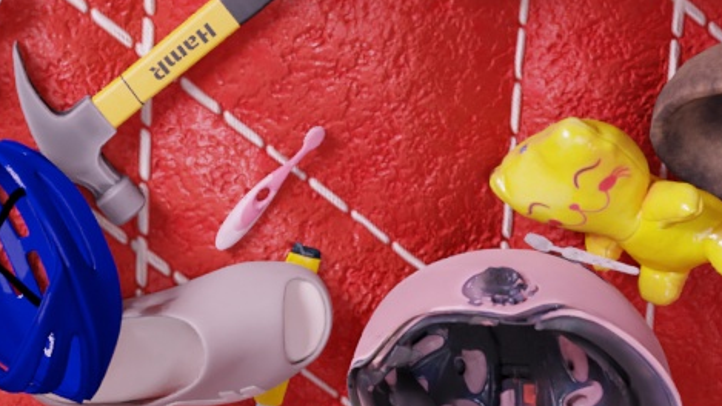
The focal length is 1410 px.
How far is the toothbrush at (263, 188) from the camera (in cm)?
117.9
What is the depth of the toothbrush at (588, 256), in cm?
112.5
